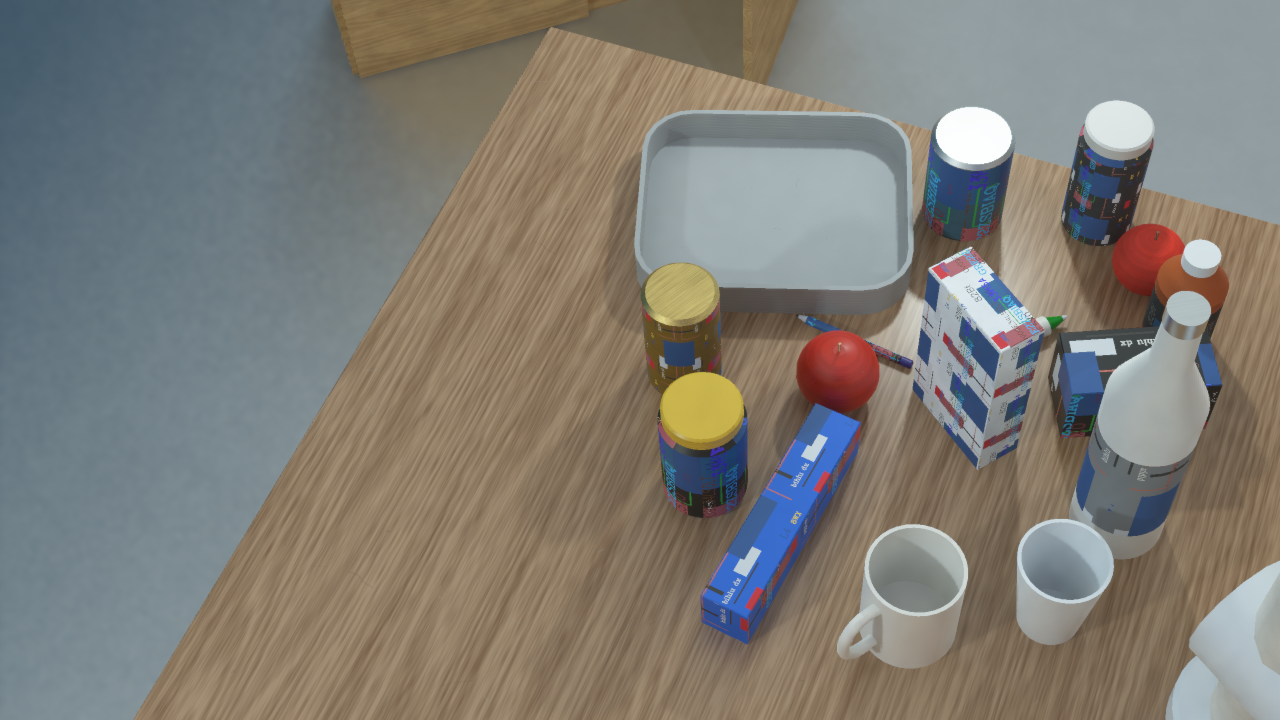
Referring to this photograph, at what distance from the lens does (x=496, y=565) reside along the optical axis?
58.52 inches

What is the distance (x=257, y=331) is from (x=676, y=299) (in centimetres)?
130.6

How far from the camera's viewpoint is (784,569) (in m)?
1.447

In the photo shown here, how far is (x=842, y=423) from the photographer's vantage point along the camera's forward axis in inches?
58.55

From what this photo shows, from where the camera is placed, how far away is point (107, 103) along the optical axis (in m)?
2.912

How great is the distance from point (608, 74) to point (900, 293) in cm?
39.4

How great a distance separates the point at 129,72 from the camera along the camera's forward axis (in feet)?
9.674

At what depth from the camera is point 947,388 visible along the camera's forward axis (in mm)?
1490

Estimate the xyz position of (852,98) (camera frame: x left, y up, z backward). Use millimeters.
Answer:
(-338, 416, -2833)

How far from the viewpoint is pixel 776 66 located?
287.9 cm

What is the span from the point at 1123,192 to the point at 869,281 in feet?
0.774

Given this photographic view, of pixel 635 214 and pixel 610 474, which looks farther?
pixel 635 214

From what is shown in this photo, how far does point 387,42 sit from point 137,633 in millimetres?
1038

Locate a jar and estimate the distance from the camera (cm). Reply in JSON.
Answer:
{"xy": [703, 444], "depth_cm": 140.1}

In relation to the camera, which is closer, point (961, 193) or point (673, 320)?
point (673, 320)

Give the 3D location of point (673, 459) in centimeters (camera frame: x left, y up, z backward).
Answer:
(-2.7, -8.0, -143.2)

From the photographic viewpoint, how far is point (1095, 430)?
1368 millimetres

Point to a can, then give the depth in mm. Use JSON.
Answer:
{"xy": [680, 323], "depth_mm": 1467}

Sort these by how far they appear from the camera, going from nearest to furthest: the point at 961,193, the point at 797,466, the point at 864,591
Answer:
the point at 864,591, the point at 797,466, the point at 961,193
